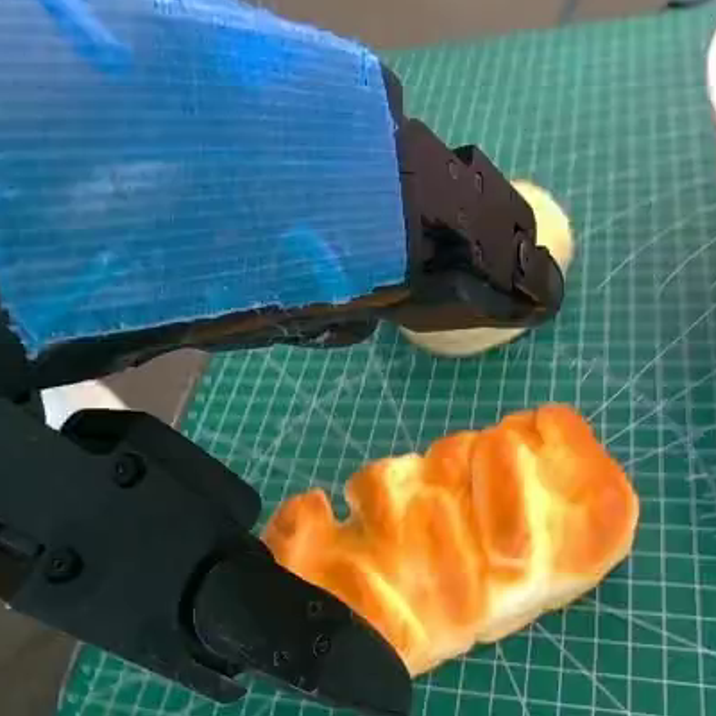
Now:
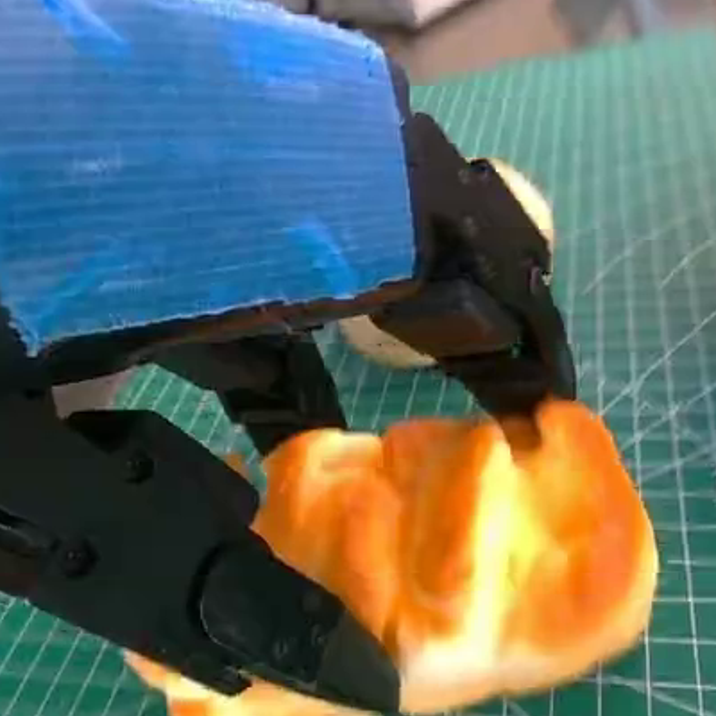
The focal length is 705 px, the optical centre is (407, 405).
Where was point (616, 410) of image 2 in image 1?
[616, 403]
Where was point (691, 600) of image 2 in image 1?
[662, 554]
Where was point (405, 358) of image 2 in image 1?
[443, 347]
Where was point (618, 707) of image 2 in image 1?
[607, 628]
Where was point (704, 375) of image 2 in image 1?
[686, 375]
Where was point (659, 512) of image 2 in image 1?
[644, 487]
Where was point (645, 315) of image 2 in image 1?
[643, 318]
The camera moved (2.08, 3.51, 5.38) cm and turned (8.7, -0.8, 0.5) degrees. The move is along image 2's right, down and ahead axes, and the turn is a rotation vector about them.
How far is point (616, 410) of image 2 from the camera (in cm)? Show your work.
Same point in image 1: (616, 403)
Lens distortion: small
With the camera's turn undone = (616, 403) rotated by (-8.7, 0.8, -0.5) degrees = (630, 509)
Parallax in y = 509 - 410 = 99 px
Pixels from centre = 509 - 405 = 104 px
Depth = (focal length · move down - pixels from centre · move ahead) / parallax = (705 · 3.51 - 104 · 5.38) / 99 = (2474.55 - 559.52) / 99 = 1915.03 / 99 = 19.3 cm
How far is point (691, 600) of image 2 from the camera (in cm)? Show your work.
Same point in image 1: (662, 554)
Lens distortion: small
With the camera's turn undone = (662, 554) rotated by (-8.7, 0.8, -0.5) degrees = (687, 669)
Parallax in y = 669 - 600 = 69 px
Pixels from centre = 669 - 405 = 264 px
Depth = (focal length · move down - pixels from centre · move ahead) / parallax = (705 · 3.51 - 264 · 5.38) / 69 = (2474.55 - 1420.32) / 69 = 1054.23 / 69 = 15.3 cm
